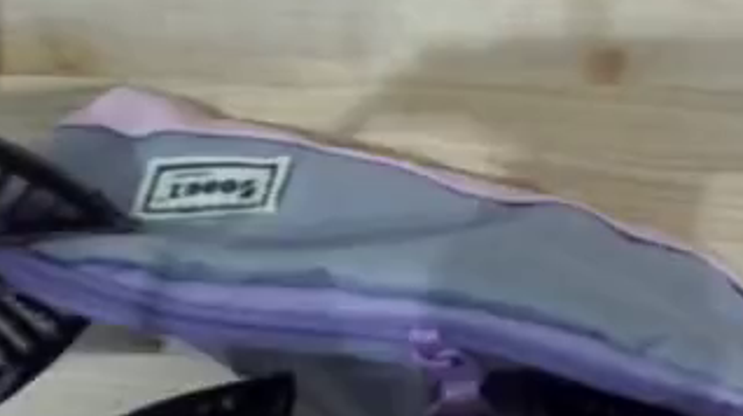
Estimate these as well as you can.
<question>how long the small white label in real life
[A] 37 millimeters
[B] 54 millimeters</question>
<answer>[A]</answer>
